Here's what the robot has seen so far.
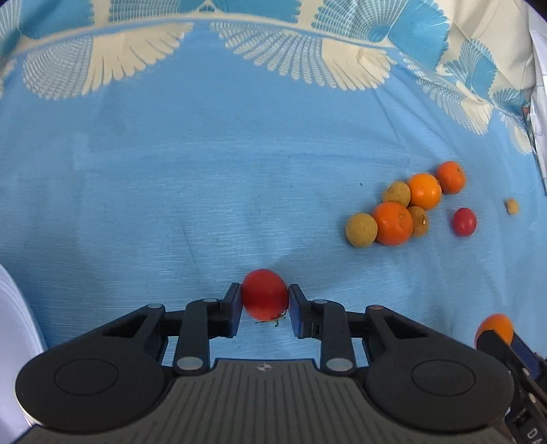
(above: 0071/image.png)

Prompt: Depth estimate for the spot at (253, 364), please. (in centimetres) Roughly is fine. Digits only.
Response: 6

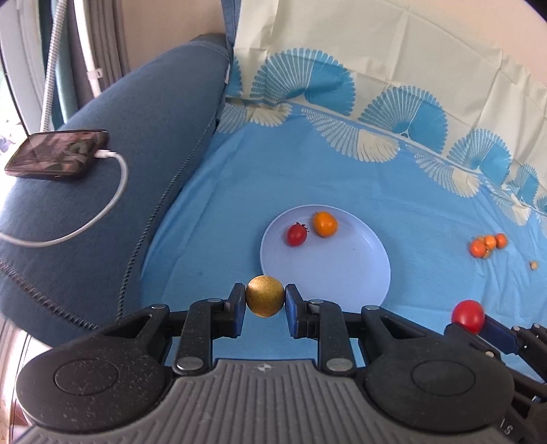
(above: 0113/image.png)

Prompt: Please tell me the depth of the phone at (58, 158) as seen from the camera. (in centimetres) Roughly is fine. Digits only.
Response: 21

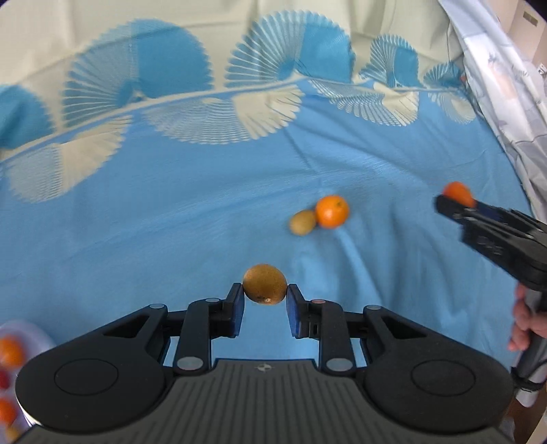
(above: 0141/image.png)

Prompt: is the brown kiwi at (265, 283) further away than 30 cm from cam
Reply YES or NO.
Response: NO

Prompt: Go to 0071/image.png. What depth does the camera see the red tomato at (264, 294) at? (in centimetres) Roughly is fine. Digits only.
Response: 14

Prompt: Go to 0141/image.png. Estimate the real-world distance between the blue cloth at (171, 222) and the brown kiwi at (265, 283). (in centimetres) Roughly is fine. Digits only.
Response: 18

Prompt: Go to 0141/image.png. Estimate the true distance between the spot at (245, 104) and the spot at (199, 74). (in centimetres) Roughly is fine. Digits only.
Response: 10

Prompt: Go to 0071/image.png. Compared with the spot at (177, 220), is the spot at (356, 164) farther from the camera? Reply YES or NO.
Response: YES

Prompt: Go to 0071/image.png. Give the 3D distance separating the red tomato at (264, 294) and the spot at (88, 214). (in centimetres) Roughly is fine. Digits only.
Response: 14

